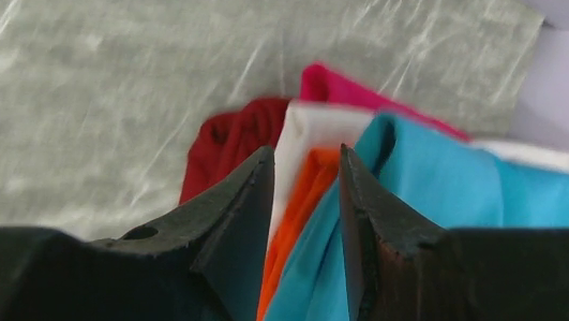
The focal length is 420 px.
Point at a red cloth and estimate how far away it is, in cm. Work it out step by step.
Pixel: (229, 137)
Edges: (187, 167), (287, 103)
Size in the image = √((287 − 187)² + (167 − 103)²) = 119 px
Real size ≈ 7.0 cm
Depth = focal length × real size / size in the image = 420 × 7.0 / 119 = 24.7 cm
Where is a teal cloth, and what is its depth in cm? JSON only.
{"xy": [455, 184], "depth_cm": 20.0}
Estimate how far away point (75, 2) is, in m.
0.204
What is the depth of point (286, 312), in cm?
16.7
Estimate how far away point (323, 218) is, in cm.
16.7
